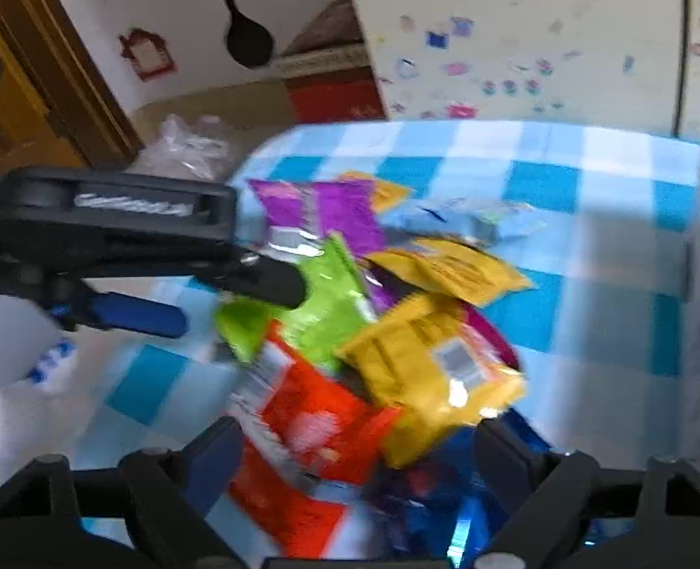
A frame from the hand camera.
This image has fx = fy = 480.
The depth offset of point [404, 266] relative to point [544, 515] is 19.6 centimeters.
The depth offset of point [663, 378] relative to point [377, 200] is -14.7 centimeters.
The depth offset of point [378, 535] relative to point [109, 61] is -90.1 centimeters.
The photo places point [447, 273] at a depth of 25.5 centimeters.
